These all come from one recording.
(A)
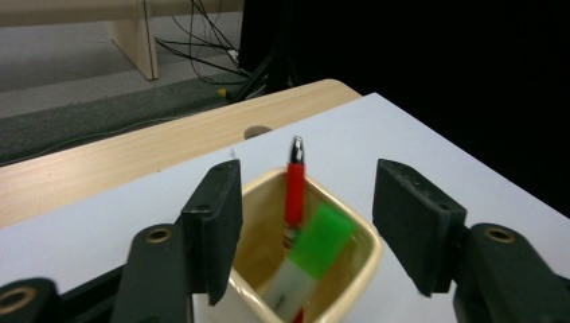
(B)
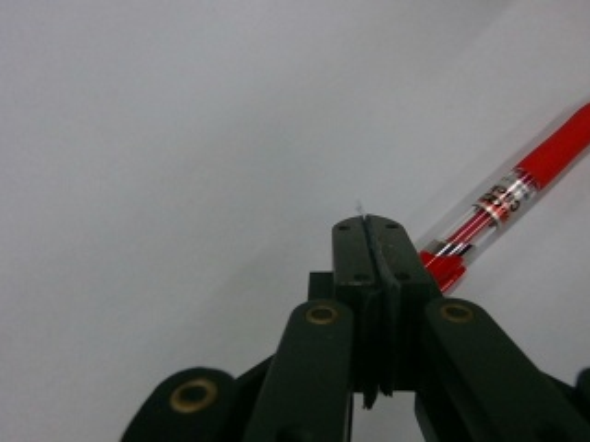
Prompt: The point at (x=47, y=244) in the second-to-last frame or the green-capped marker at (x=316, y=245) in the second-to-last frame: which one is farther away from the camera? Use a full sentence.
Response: Ranking the point at (x=47, y=244) in the second-to-last frame and the green-capped marker at (x=316, y=245) in the second-to-last frame by depth, the farther comes out as the point at (x=47, y=244) in the second-to-last frame.

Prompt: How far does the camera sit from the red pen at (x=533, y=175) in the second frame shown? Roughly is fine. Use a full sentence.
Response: From the lens, the red pen at (x=533, y=175) in the second frame shown is about 126 mm away.

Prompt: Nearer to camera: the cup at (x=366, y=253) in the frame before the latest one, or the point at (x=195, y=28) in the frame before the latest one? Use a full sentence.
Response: Of the cup at (x=366, y=253) in the frame before the latest one and the point at (x=195, y=28) in the frame before the latest one, nearest the camera position is the cup at (x=366, y=253) in the frame before the latest one.

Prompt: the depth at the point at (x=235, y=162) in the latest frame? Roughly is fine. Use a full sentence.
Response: The camera is separated from the point at (x=235, y=162) in the latest frame by 160 mm.

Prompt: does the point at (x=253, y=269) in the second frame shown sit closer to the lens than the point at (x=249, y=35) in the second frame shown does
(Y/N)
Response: Y.

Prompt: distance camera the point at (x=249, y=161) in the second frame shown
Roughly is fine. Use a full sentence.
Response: The distance from the camera to the point at (x=249, y=161) in the second frame shown comes out to 159 mm.

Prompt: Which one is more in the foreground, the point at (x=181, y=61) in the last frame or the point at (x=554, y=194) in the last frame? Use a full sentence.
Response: Of the two, the point at (x=181, y=61) in the last frame and the point at (x=554, y=194) in the last frame, the one nearest the camera is the point at (x=554, y=194) in the last frame.

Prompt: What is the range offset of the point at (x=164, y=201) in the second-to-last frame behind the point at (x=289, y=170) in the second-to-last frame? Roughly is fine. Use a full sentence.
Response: Taking the point at (x=289, y=170) in the second-to-last frame as the reference, the point at (x=164, y=201) in the second-to-last frame is farther away by 109 mm.

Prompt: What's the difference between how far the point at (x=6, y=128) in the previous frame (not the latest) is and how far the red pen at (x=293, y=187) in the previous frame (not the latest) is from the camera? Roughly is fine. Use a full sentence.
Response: With the red pen at (x=293, y=187) in the previous frame (not the latest) set to zero depth, the point at (x=6, y=128) in the previous frame (not the latest) sits at 1036 mm.

